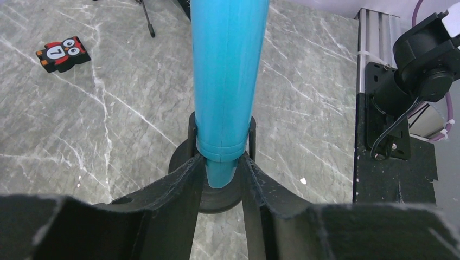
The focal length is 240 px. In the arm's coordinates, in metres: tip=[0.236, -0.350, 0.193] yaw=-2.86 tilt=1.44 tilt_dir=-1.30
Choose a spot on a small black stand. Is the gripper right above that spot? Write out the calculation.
Small black stand: pixel (219, 199)
Where the gripper would land: (219, 158)
Gap right in the picture ≈ 0.006 m
Gap up in the picture ≈ 0.020 m (measured parallel to the ground, though from here the point appears below the landing spot)
Picture right, in the arm's axes = (cos(yaw), sin(yaw)) = (cos(-2.86), sin(-2.86)) = (-0.961, -0.278)
Picture up, in the arm's axes = (-sin(yaw), cos(yaw)) = (0.278, -0.961)
Move = gap right × picture right + gap up × picture up = 0.006 × (-0.961, -0.278) + 0.020 × (0.278, -0.961) = (0.000, -0.021) m
Goal = tip + move = (0.236, -0.350) + (0.000, -0.021) = (0.236, -0.371) m
Length of the move = √(0.000² + (-0.021)²) = 0.021 m
Lined up (within 0.02 m)? 0.021 ≥ 0.02, so no
